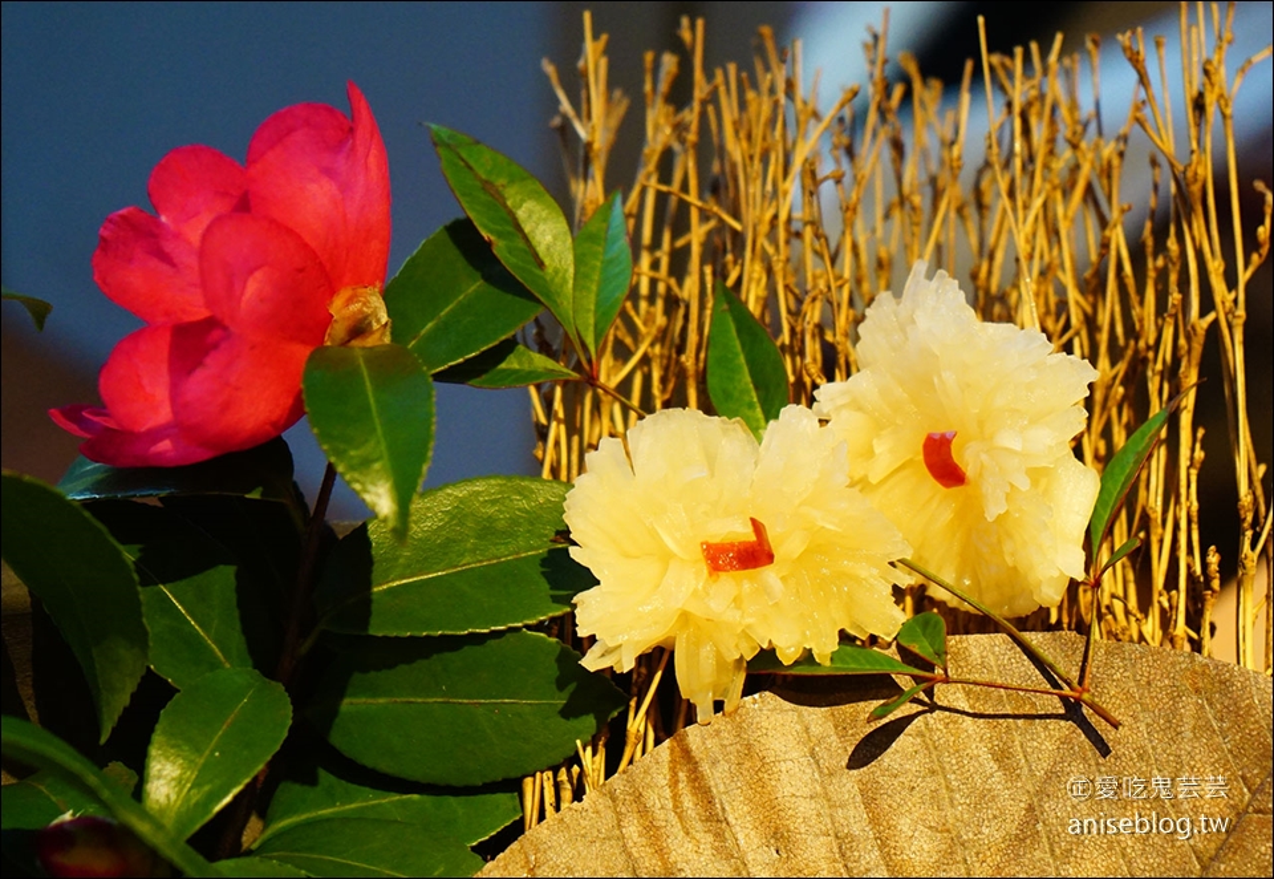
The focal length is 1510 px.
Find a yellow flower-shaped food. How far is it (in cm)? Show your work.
Location: (969, 442)
Edge pixels: (892, 296), (1054, 604)
Size in the image = √((1054 - 892)² + (604 - 296)²) = 348 px
Actual size ≈ 6.1 cm
Distance from the camera = focal length · actual size / size in the image = 1510 · 6.1 / 348 = 26.5 cm
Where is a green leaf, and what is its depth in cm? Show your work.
Location: (461, 705)
Edge pixels: (312, 711), (625, 700)
Size in the image = √((625 - 312)² + (711 - 700)²) = 313 px
Actual size ≈ 5.7 cm
Distance from the camera = focal length · actual size / size in the image = 1510 · 5.7 / 313 = 27.5 cm
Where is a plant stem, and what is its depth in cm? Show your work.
Location: (285, 656)
Edge pixels: (232, 855), (333, 468)
Size in the image = √((333 - 232)² + (855 - 468)²) = 400 px
Actual size ≈ 7.3 cm
Distance from the camera = focal length · actual size / size in the image = 1510 · 7.3 / 400 = 27.6 cm
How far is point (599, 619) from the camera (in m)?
0.243
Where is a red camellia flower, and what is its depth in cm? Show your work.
Location: (238, 286)
Edge pixels: (110, 464), (365, 100)
Size in the image = √((365 - 110)² + (464 - 100)²) = 444 px
Actual size ≈ 7.4 cm
Distance from the camera = focal length · actual size / size in the image = 1510 · 7.4 / 444 = 25.2 cm
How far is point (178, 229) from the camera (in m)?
0.255
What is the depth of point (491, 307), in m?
0.284
